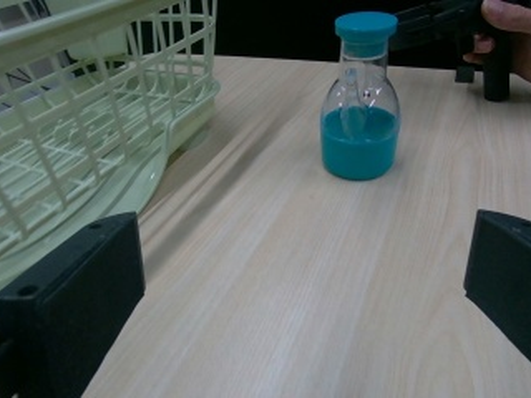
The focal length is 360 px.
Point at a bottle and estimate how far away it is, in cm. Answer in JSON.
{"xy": [359, 120], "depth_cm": 27.4}
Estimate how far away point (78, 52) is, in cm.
38.5
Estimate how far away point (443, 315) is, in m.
0.207
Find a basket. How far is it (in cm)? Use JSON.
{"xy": [34, 173], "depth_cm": 31.4}
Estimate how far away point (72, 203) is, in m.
0.287
